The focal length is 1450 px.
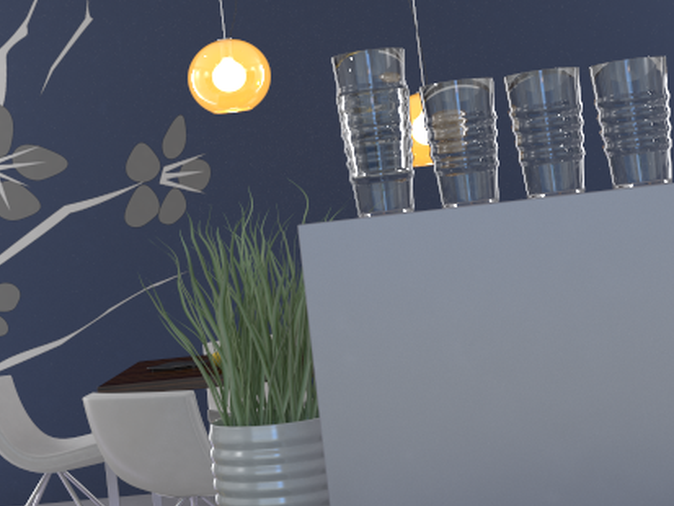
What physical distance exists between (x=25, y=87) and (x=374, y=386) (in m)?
6.69

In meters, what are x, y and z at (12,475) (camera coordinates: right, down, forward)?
(-1.76, 1.21, 7.78)

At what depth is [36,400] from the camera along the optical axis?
7.77 meters

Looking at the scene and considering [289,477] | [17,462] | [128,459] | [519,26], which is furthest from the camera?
[519,26]

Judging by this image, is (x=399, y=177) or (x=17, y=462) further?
(x=17, y=462)

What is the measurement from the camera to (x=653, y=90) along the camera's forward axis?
1.38m

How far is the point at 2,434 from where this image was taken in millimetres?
6044

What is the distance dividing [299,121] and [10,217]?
5.43ft

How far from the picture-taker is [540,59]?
7.72 m

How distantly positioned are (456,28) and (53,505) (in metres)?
3.33

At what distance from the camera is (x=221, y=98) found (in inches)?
239

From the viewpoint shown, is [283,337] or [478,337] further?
[283,337]

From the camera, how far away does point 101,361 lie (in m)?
7.77

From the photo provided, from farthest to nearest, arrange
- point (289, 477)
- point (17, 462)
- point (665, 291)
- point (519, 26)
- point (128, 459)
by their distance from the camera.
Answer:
point (519, 26) → point (17, 462) → point (128, 459) → point (289, 477) → point (665, 291)

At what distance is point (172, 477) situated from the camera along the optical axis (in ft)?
16.7

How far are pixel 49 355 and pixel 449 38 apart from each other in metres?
2.73

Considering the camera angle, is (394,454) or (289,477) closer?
(394,454)

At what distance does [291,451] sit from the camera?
1.50 metres

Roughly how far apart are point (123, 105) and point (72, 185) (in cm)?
51

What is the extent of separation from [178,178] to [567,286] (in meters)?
6.49

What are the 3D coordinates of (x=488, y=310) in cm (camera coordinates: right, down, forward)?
(14, 5, 136)

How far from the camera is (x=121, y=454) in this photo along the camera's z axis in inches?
201

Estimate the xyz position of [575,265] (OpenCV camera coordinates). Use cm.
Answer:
(22, 1, 136)
